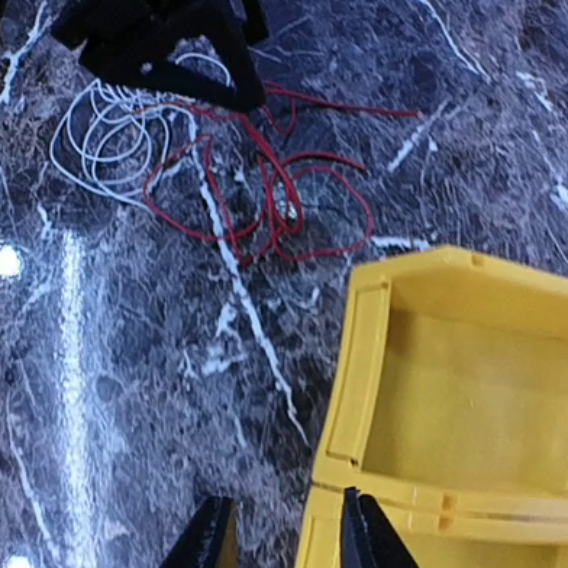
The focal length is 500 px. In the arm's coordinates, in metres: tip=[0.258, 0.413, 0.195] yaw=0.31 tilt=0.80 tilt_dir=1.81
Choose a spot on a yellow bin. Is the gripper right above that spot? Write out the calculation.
Yellow bin: at (500, 387)
Where the gripper would land: (268, 470)
Offset right in the picture ~ 0.142 m
Offset up in the picture ~ 0.044 m
Picture right, in the arm's axes = (cos(yaw), sin(yaw)) = (cos(0.31), sin(0.31)) = (0.952, 0.305)
Picture up, in the arm's axes = (-sin(yaw), cos(yaw)) = (-0.305, 0.952)
Move = offset right * picture right + offset up * picture up = 0.142 * (0.952, 0.305) + 0.044 * (-0.305, 0.952) = (0.122, 0.085) m
Target = tip + move = (0.258, 0.413) + (0.122, 0.085) = (0.380, 0.498) m
Length of the move = sqrt(0.122**2 + 0.085**2) = 0.149 m
Lined up (within 0.02 m)? 0.149 >= 0.02, so no
